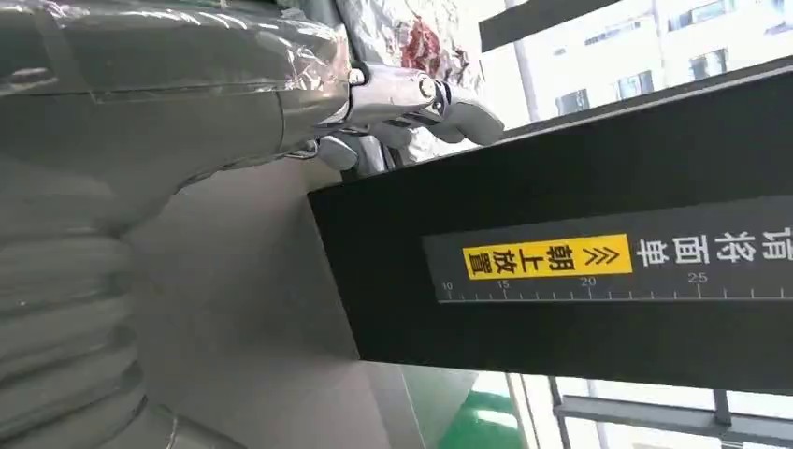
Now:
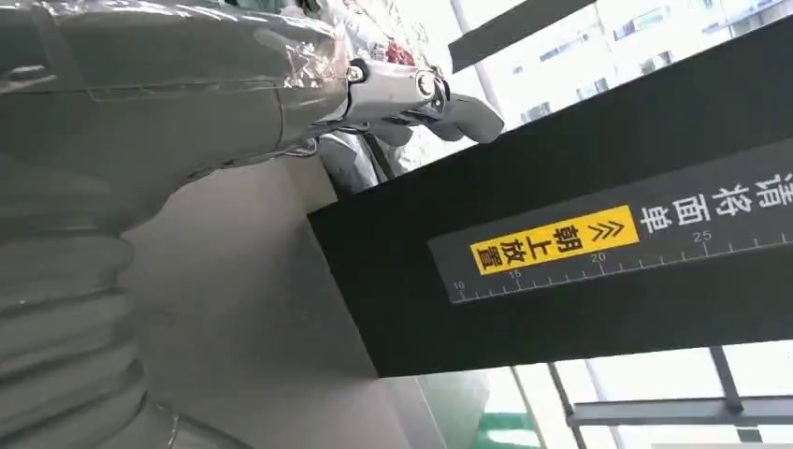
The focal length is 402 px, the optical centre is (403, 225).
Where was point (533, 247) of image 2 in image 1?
[525, 260]
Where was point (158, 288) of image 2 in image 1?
[147, 257]
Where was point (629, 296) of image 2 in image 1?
[614, 324]
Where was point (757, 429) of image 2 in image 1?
[742, 446]
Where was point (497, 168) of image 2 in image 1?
[500, 176]
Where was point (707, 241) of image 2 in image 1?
[702, 284]
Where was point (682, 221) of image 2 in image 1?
[679, 259]
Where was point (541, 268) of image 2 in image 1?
[530, 283]
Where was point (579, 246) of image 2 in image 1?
[571, 267]
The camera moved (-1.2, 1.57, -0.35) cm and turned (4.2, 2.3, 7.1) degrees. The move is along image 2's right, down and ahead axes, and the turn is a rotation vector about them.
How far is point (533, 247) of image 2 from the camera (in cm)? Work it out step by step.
Same point in image 1: (525, 260)
Lens distortion: small
Without the rotation = (525, 260) rotated by (-4.2, -2.3, -7.1) degrees = (514, 275)
Shift in y = 275 − 247 = 28 px
Pixels from centre = 275 − 225 = 50 px
Depth = (focal length × move down − pixels from centre × move ahead) / shift = (402 × 1.57 − 50 × (-0.35)) / 28 = (631.14 − (-17.5)) / 28 = 648.64 / 28 = 23.2 cm
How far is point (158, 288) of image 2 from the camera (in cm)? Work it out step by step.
Same point in image 1: (147, 257)
Lens distortion: small
Without the rotation = (147, 257) rotated by (-4.2, -2.3, -7.1) degrees = (129, 322)
Shift in y = 322 − 288 = 34 px
Pixels from centre = 322 − 225 = 97 px
Depth = (focal length × move down − pixels from centre × move ahead) / shift = (402 × 1.57 − 97 × (-0.35)) / 34 = (631.14 − (-33.95)) / 34 = 665.09 / 34 = 19.6 cm
